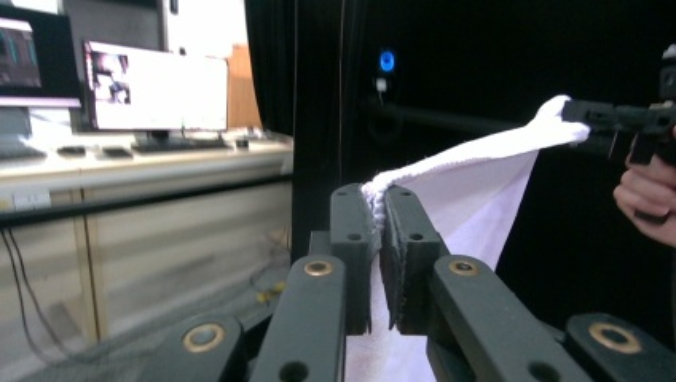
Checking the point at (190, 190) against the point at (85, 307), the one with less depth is the point at (190, 190).
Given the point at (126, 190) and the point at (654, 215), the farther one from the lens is the point at (126, 190).
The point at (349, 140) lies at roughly 1.45 metres from the camera.
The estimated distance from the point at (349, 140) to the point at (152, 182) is 0.81 metres.
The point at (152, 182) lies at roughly 1.38 metres from the camera.
